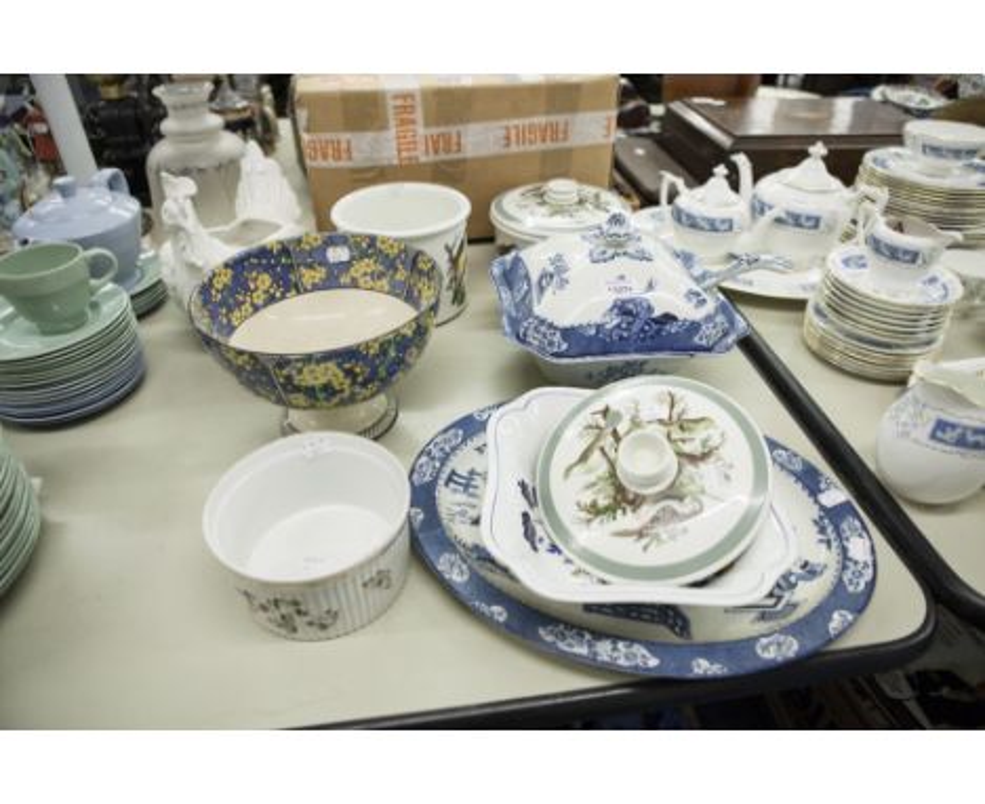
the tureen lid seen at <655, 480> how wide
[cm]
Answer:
20 cm
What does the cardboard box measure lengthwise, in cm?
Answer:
42 cm
